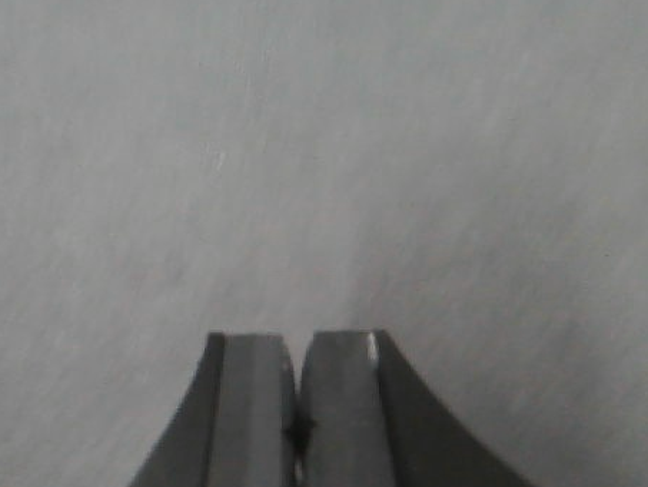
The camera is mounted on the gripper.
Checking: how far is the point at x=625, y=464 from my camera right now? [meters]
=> 0.241m, roughly.
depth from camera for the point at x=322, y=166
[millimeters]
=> Maybe 305mm.
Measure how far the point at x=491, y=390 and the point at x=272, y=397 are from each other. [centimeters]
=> 17.9cm or so.
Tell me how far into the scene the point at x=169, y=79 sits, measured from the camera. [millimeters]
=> Its depth is about 338mm.
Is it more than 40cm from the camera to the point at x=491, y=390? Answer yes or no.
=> No.
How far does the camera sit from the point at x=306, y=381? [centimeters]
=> 10.0cm from the camera.
